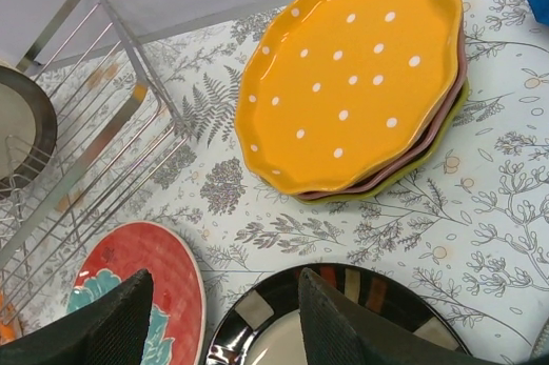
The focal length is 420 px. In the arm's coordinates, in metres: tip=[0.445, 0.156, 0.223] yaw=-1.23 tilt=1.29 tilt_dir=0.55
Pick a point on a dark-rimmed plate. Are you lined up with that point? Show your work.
Dark-rimmed plate: pixel (271, 299)
Spot straight below the gripper: (389, 326)
Error right in the image ≈ -0.087 m
Error up in the image ≈ 0.026 m
Image right, in the arm's axes = (cos(yaw), sin(yaw)) = (cos(-1.23), sin(-1.23)) = (0.334, -0.942)
Image up, in the arm's axes = (-sin(yaw), cos(yaw)) = (0.942, 0.334)
Move = error right * image right + error up * image up = -0.087 * (0.334, -0.942) + 0.026 * (0.942, 0.334) = (-0.005, 0.091) m
Goal = tip + move = (0.445, 0.156) + (-0.005, 0.091) = (0.440, 0.247) m
Distance to move = sqrt((-0.005)^2 + 0.091^2) = 0.091 m
Lined up (within 0.02 m)? 0.091 >= 0.02, so no
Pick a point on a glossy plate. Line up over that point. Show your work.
Glossy plate: pixel (139, 245)
Spot straight below the gripper: (389, 326)
Error right in the image ≈ -0.254 m
Error up in the image ≈ 0.102 m
Image right, in the arm's axes = (cos(yaw), sin(yaw)) = (cos(-1.23), sin(-1.23)) = (0.334, -0.942)
Image up, in the arm's axes = (-sin(yaw), cos(yaw)) = (0.942, 0.334)
Move = error right * image right + error up * image up = -0.254 * (0.334, -0.942) + 0.102 * (0.942, 0.334) = (0.011, 0.273) m
Goal = tip + move = (0.445, 0.156) + (0.011, 0.273) = (0.456, 0.429) m
Distance to move = sqrt(0.011^2 + 0.273^2) = 0.273 m
Already lined up (within 0.02 m)? 0.273 >= 0.02, so no
